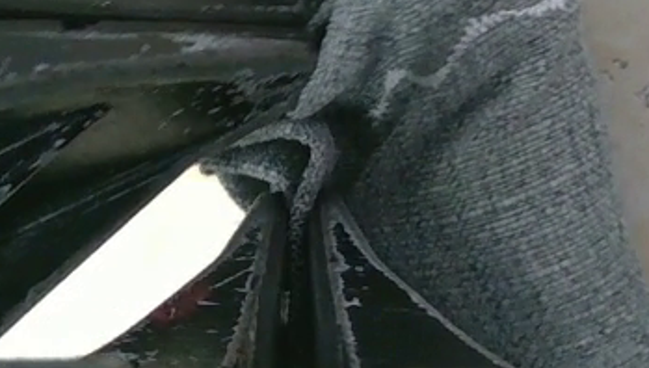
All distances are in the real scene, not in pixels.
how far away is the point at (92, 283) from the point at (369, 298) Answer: 17.9 cm
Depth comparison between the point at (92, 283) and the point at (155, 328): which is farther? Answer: the point at (92, 283)
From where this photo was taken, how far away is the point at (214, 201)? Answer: 20.9 cm
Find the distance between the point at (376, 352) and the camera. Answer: 8.0 cm
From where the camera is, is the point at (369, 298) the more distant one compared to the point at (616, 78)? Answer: no
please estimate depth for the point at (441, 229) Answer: 13.0 cm
